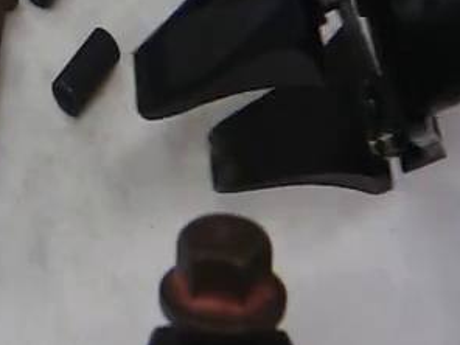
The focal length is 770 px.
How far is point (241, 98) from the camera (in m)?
0.343
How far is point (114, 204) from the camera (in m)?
0.308
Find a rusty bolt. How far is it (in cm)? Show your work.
Position in the image: (224, 272)
Edges: (223, 215), (223, 330)
Span in the image = 330 − 215 = 115 px
Real span ≈ 1.6 cm
Distance from the camera = focal length × real span ÷ span in the image = 770 × 1.6 ÷ 115 = 10.7 cm
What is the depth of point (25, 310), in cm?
28.2
